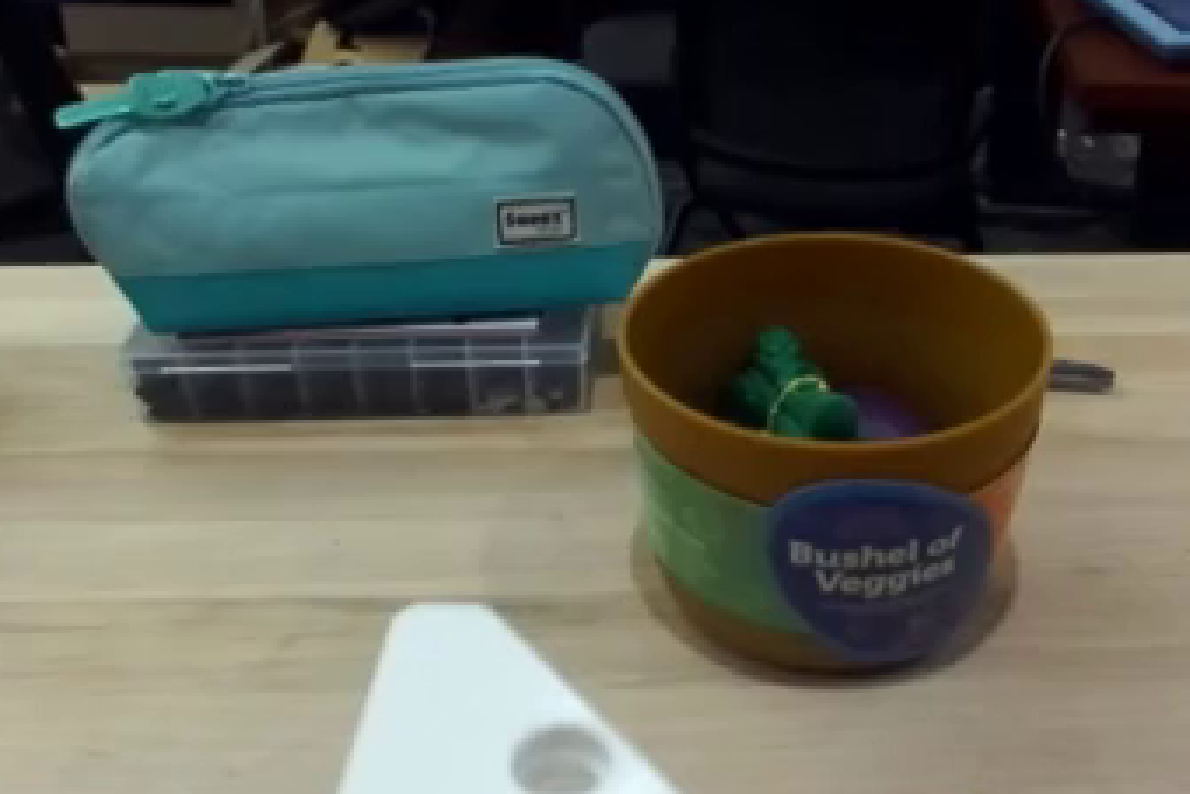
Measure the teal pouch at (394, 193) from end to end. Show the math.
Real size ≈ 23.2 cm
Edges: (71, 205), (655, 185)
Size in pixels = sqrt((655 - 71)^2 + (205 - 185)^2) = 584 px
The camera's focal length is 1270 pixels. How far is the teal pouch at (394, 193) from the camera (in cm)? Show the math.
Distance from the camera = focal length * real size / size in pixels = 1270 * 23.2 / 584 = 50.5 cm
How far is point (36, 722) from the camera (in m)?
0.389
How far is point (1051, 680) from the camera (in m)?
0.405
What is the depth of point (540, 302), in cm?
53.5
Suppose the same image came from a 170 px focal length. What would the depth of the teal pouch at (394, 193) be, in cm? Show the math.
Distance from the camera = focal length * real size / size in pixels = 170 * 23.2 / 584 = 6.8 cm
